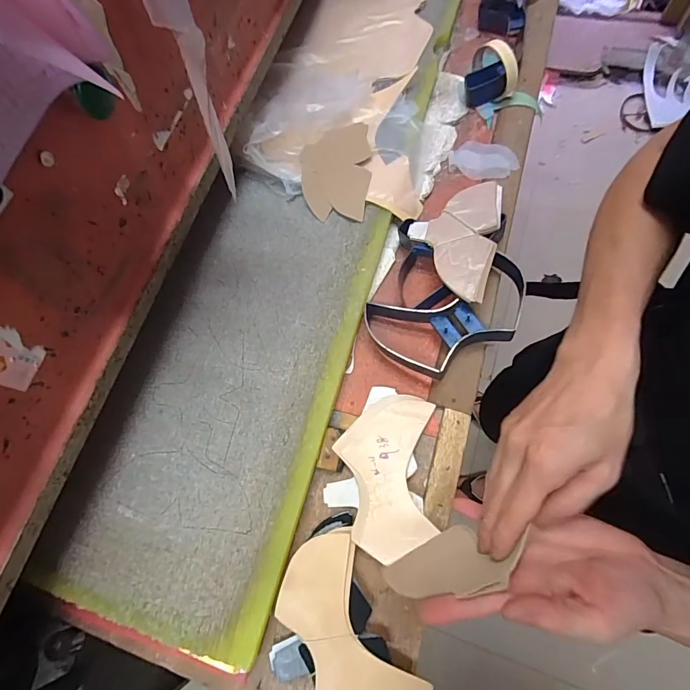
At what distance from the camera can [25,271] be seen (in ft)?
1.098

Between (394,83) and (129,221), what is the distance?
49.0cm

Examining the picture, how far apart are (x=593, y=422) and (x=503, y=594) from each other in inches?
5.17

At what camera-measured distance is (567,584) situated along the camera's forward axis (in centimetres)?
27.0

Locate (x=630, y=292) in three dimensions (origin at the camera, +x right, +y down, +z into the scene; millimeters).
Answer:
(228, -42, 325)

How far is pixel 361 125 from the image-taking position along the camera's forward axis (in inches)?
25.02

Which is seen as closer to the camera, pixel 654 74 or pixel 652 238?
pixel 652 238

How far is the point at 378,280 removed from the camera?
0.568m

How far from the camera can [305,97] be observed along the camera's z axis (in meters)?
0.636

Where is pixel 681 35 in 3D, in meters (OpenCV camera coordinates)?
(1.590, -1.465, 1.921)

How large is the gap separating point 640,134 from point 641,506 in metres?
2.052

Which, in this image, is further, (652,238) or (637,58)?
(637,58)

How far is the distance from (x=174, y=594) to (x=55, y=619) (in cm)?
16.1

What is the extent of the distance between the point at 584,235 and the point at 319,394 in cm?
152.2

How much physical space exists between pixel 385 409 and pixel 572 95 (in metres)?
2.137

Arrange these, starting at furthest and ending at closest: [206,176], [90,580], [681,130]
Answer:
[206,176] > [90,580] > [681,130]

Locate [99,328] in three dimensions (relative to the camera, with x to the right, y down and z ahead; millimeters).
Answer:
(-252, -17, 416)

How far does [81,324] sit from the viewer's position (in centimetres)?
39.7

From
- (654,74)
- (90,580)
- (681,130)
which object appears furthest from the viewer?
(654,74)

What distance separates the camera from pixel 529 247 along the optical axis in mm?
1619

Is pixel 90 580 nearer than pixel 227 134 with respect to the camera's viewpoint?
Yes

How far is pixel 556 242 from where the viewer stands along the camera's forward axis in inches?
62.83

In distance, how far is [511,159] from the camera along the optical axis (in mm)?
608
